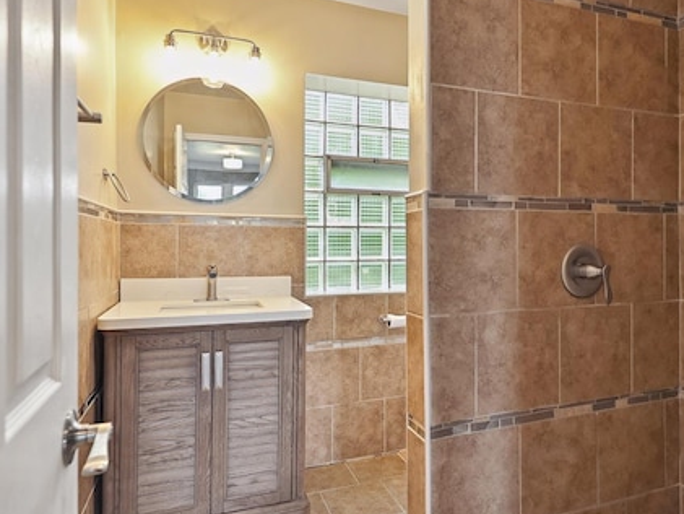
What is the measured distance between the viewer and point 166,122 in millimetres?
2478

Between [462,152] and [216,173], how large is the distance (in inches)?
65.1

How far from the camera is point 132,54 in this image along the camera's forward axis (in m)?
2.42

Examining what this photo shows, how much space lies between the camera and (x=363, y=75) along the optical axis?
9.00 ft

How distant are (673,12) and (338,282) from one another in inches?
81.4

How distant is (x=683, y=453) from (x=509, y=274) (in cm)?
93

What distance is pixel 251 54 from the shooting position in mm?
2546

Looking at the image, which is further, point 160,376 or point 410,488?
point 160,376

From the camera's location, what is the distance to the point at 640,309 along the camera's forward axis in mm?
1351

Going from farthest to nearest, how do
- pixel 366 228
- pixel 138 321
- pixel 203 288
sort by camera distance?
pixel 366 228, pixel 203 288, pixel 138 321

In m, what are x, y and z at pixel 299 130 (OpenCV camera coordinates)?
(-0.23, -0.72, 2.64)

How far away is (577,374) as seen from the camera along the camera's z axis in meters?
1.28

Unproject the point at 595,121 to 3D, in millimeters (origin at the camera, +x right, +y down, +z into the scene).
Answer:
(795, -423, 1320)

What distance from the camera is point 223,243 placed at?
249 centimetres

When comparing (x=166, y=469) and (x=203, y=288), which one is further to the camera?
(x=203, y=288)

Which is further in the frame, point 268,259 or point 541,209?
point 268,259

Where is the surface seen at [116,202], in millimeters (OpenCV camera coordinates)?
(-1089, -260, 2309)

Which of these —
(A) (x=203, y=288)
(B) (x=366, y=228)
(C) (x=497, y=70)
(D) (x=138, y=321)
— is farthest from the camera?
(B) (x=366, y=228)

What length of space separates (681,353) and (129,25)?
2871mm

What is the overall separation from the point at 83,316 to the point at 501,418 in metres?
1.42

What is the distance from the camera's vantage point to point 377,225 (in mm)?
2927

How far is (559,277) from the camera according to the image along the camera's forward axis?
128 centimetres

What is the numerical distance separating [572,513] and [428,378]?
67cm
